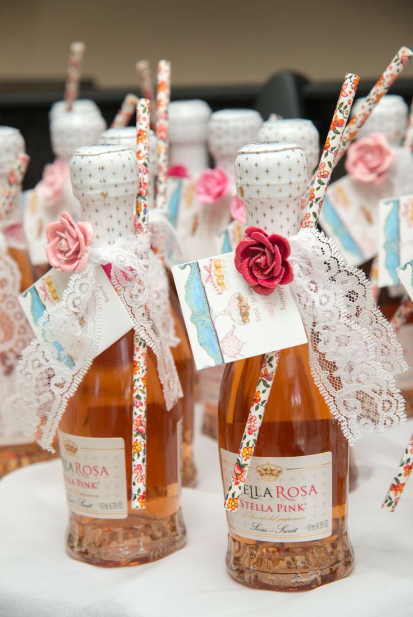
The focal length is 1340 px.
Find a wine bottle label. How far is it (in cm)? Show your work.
Position in the image: (283, 498)
Opposite edges: (224, 486), (331, 499)
Span in the image = √((331 - 224)² + (499 - 486)²) = 108 px
Actual span ≈ 4.8 cm
Distance = focal length · actual span / span in the image = 1340 · 4.8 / 108 = 59.6 cm
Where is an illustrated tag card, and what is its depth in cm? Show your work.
Position in the image: (234, 312)
Opposite edges: (175, 284), (302, 343)
Span in the image = √((302 - 175)² + (343 - 284)²) = 140 px
Actual span ≈ 6.1 cm
Distance = focal length · actual span / span in the image = 1340 · 6.1 / 140 = 58.4 cm
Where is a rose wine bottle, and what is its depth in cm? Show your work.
Position in the image: (290, 429)
Opposite edges: (268, 145), (293, 590)
Span in the image = √((293 - 268)² + (590 - 145)²) = 446 px
Actual span ≈ 20.3 cm
Distance = focal length · actual span / span in the image = 1340 · 20.3 / 446 = 61.0 cm
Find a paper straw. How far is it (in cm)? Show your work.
Position in the image: (273, 356)
Opposite edges: (230, 508), (350, 73)
Span in the image = √((350 - 230)² + (508 - 73)²) = 451 px
Actual span ≈ 19.9 cm
Distance = focal length · actual span / span in the image = 1340 · 19.9 / 451 = 59.1 cm
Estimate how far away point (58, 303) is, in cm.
62.6
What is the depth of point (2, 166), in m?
0.763
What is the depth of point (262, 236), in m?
0.573
